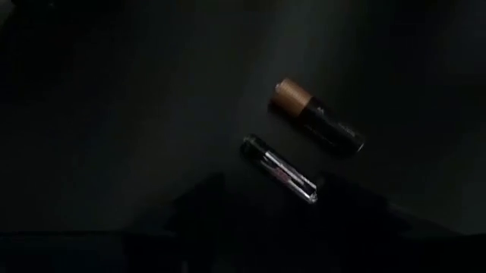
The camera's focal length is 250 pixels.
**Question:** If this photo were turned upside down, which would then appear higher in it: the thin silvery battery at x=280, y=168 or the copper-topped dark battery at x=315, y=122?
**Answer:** The thin silvery battery

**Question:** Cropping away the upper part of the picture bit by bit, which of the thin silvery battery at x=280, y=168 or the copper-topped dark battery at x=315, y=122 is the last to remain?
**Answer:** The thin silvery battery

